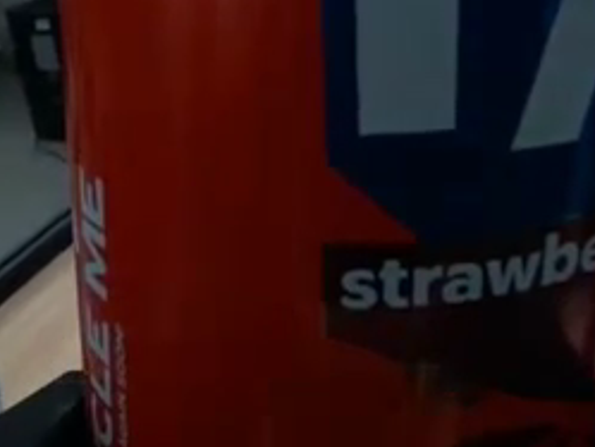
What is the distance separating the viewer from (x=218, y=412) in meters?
0.074

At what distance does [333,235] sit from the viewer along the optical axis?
6.6cm

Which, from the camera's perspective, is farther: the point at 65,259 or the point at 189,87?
the point at 65,259

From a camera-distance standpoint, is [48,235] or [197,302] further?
[48,235]

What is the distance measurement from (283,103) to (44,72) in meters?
3.267

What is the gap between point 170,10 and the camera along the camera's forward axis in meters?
0.065

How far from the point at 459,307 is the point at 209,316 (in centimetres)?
2.3

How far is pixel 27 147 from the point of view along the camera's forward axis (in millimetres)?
3171

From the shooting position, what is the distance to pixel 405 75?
0.062 metres

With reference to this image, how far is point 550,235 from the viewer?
2.70 inches

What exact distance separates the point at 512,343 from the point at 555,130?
19 mm

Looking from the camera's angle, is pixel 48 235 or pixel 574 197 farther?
pixel 48 235

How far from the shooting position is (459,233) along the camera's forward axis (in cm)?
6.6

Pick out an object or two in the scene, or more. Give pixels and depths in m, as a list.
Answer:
- red strawberry can (373, 252): 0.066 m

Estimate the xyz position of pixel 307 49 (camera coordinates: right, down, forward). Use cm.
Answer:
(0.1, -1.4, 6.2)

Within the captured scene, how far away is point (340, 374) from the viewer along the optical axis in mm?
70

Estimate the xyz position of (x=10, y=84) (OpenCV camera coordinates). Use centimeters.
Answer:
(-146.0, -70.1, 391.8)
